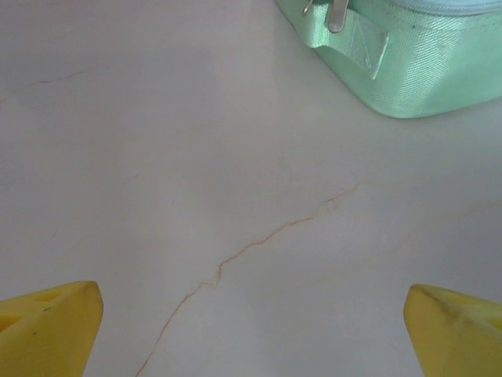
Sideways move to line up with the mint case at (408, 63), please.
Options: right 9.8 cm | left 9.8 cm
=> right 9.8 cm
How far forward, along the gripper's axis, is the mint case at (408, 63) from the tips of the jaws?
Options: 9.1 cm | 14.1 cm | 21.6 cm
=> 14.1 cm
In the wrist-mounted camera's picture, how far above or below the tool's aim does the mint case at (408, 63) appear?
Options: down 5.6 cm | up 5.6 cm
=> up 5.6 cm
